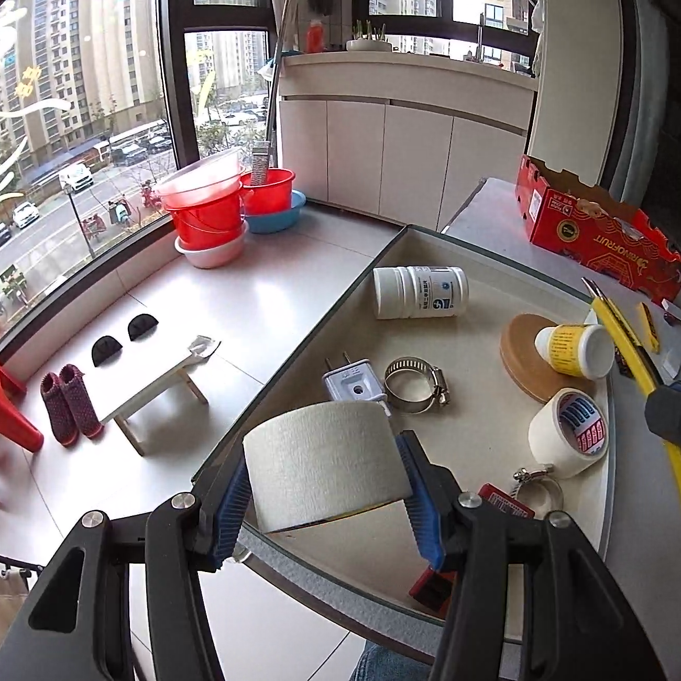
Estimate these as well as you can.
Input: Trimming one side off the image so that the wooden disc is cut out, which side goes, the left or right?
Output: Right
Input: If the wooden disc were pushed sideways until it fit snugly against the white bottle at (420, 292), which way would it travel in the photo, left or right?
Output: Left
Input: Would the right arm have the shorter reach to the shallow grey tray at (486, 265), if arms stood at the photo's left and right edges?
Output: Yes
